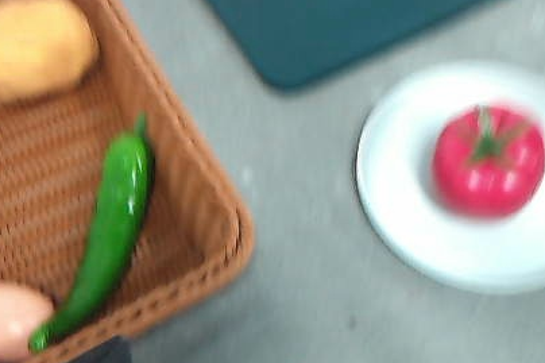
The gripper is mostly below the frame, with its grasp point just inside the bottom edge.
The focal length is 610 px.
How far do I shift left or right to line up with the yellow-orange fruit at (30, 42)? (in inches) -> It's 8.9 in left.
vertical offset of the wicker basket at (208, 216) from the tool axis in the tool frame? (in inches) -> It's 2.9 in down.
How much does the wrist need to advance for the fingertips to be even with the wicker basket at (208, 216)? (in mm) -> The wicker basket at (208, 216): 255 mm.
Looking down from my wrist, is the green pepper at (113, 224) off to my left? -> Yep
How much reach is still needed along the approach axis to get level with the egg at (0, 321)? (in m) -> The egg at (0, 321) is 0.194 m ahead.
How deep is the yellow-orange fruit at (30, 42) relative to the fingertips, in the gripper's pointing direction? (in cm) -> Estimated 32.7 cm.
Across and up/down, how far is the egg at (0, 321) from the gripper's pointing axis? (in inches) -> It's 7.9 in left and 4.4 in down in the gripper's frame.
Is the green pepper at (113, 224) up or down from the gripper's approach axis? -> The gripper should go down.
